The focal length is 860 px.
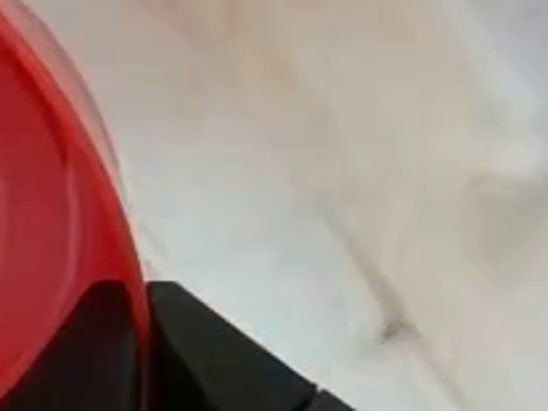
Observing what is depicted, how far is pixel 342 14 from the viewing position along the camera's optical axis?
195 millimetres

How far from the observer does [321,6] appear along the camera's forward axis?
0.19 m

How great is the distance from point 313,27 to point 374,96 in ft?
0.07

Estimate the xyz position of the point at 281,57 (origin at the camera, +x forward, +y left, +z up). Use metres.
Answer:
(0.200, -0.001, 0.034)

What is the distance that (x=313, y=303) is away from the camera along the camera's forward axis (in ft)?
0.74

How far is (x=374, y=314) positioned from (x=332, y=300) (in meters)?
0.01

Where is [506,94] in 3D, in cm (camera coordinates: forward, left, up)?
(20.0, -4.8, 2.4)

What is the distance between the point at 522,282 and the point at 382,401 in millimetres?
47

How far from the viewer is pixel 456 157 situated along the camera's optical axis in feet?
0.68

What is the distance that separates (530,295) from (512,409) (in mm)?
32

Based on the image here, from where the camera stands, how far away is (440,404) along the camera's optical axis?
9.16 inches

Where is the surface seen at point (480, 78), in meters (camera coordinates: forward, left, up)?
(0.199, -0.043, 0.027)

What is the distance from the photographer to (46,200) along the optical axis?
5.23 inches

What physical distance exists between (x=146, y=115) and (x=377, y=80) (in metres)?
0.05

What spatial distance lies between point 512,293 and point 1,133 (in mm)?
134

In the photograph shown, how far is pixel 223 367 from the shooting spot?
8.2cm

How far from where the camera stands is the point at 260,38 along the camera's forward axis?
0.20 metres

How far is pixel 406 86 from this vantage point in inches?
7.89
